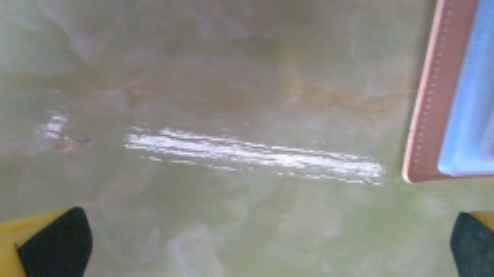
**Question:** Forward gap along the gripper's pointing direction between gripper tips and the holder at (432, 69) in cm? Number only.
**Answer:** 6.0

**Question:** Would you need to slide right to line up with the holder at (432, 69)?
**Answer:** Yes.

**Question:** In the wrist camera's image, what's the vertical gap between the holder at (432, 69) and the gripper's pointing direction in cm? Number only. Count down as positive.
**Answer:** -0.9

